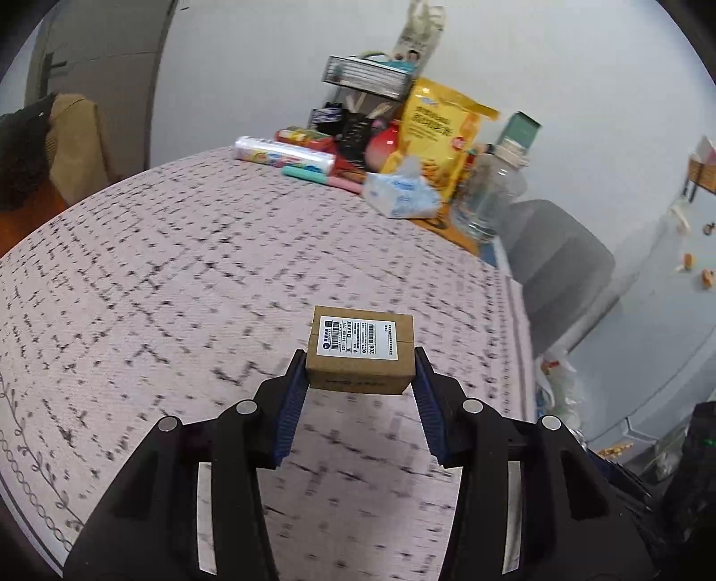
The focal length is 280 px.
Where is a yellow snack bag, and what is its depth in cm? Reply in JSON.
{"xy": [441, 119], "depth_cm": 53.7}
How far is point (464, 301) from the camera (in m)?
0.362
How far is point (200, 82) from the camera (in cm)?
91.8
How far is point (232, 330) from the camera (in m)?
0.213
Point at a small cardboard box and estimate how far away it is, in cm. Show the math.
Pixel: (359, 351)
Opposite edges: (308, 346), (413, 357)
Size in pixels = √((413 − 308)² + (357 − 346)²) = 106 px
Real size ≈ 4.4 cm
Depth = focal length × real size ÷ size in pixels = 280 × 4.4 ÷ 106 = 11.6 cm
